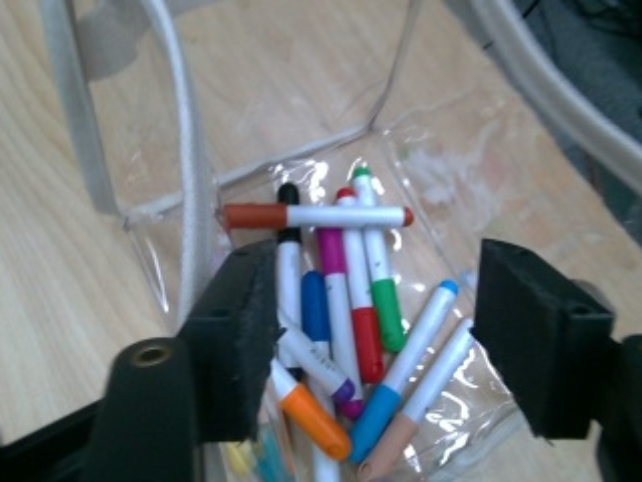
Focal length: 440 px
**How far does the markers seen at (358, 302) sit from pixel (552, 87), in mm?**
188 mm

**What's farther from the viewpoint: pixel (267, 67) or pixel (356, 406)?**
pixel (267, 67)

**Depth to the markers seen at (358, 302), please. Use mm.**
286 mm

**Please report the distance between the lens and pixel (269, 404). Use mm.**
253 mm

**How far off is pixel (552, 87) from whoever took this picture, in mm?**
124 mm

